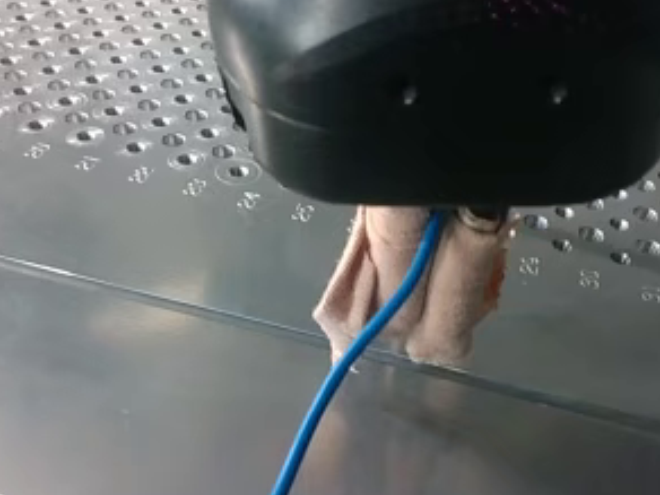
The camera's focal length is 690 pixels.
**Question:** Let me know the depth of the spot at x=215, y=358. Give it in cm.
**Answer:** Depth: 19.0 centimetres.

**Question:** Which is nearer to us in this shot, the spot at x=53, y=1 or the spot at x=507, y=362?
**Answer:** The spot at x=507, y=362 sits closer.

**Question:** What's the spatial distance between the spot at x=145, y=462 and the spot at x=507, y=362? Give it in cm.
**Answer:** ~10.0 centimetres

**Question:** Depth reading at the spot at x=240, y=383? Give it in cm.
**Answer:** Looks like 18.3 centimetres.

**Question:** Can you tell how far the spot at x=145, y=462 is from the camera? Give it in cm.
**Answer:** About 16.4 centimetres from the camera.

**Question:** Taking depth into account, what's the distance between the spot at x=240, y=383 and the spot at x=636, y=437? Give it in cm.
**Answer:** It's about 10.6 centimetres.

**Question:** Looking at this photo, what's the depth of the spot at x=181, y=475? Give it in cm.
**Answer:** The camera is 16.2 centimetres from the spot at x=181, y=475.

**Question:** How far does the spot at x=636, y=437 lie from the point of view of this shot? Give it in cm.
**Answer:** 17.6 centimetres.

